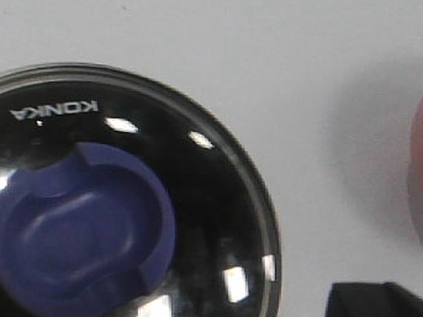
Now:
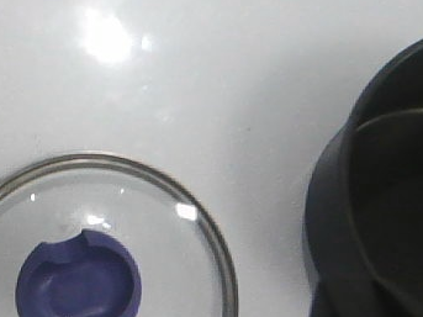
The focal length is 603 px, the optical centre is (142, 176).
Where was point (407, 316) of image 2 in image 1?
on the gripper
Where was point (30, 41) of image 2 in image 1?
out of view
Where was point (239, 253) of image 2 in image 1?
out of view
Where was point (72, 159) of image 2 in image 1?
out of view
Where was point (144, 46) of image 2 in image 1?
out of view
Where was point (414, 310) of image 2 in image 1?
on the gripper
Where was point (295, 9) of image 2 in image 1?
out of view
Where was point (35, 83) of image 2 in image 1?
out of view
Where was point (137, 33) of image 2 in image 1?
out of view
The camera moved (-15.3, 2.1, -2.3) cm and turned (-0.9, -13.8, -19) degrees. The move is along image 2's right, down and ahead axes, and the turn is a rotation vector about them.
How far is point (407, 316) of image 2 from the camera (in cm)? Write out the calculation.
In image 1: it moves with the camera, so can't triangulate
Depth ≈ 9.1 cm
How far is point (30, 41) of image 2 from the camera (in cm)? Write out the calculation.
In image 1: out of view, so can't triangulate
Depth ≈ 38.5 cm
